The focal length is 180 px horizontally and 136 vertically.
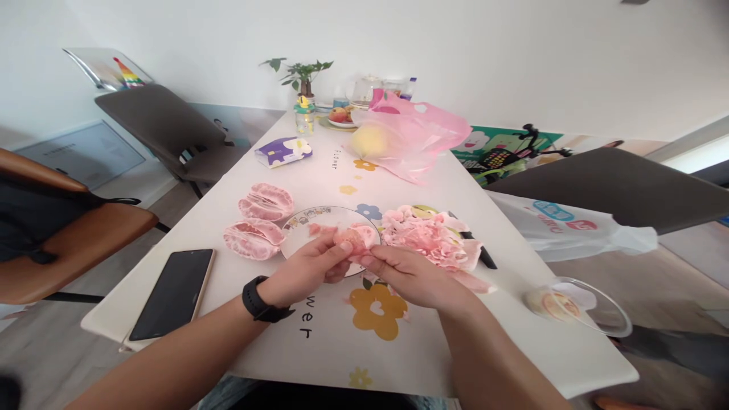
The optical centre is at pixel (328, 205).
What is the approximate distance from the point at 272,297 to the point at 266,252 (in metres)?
0.113

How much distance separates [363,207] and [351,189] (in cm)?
9.0

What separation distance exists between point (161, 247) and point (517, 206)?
109.7 cm

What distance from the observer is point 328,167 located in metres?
0.603

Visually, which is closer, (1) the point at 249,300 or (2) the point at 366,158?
(1) the point at 249,300

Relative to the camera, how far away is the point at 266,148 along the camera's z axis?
561mm

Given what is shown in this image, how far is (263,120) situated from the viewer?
1.167 meters

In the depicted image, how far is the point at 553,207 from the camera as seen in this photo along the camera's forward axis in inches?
23.36

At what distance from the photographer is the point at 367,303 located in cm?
29.6

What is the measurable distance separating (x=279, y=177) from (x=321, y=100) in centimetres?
88.0

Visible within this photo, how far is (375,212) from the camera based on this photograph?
45.6cm

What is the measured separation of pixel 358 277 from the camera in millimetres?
329

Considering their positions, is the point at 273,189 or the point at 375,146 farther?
the point at 375,146

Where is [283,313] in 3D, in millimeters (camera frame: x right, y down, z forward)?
(-56, 179, 220)

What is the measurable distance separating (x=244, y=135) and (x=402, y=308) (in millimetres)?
1604

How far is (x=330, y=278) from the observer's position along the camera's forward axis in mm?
243

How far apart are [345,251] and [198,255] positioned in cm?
29.9

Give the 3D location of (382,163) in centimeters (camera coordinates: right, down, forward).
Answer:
(17.2, -17.6, 55.7)

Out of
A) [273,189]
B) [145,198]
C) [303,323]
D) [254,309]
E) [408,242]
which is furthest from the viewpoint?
[145,198]

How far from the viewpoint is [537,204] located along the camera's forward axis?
2.088 feet

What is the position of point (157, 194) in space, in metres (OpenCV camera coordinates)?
(-1.349, -0.111, 1.395)

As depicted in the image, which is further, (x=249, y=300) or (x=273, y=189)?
(x=273, y=189)

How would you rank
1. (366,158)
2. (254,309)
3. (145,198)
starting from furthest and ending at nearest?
(145,198), (366,158), (254,309)
